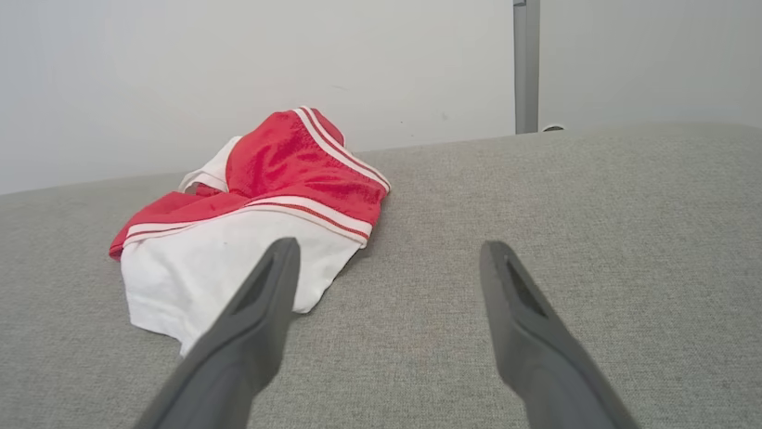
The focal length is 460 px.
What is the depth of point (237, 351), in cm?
7.7
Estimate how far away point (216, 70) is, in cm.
64.9
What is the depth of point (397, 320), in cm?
25.6
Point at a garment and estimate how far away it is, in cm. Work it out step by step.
Pixel: (255, 220)
Edges: (138, 327), (357, 158)
Span in pixels = √((357 − 138)² + (327 − 158)²) = 277 px
Real span ≈ 18.5 cm
Depth = focal length × real span ÷ span in pixels = 460 × 18.5 ÷ 277 = 30.7 cm
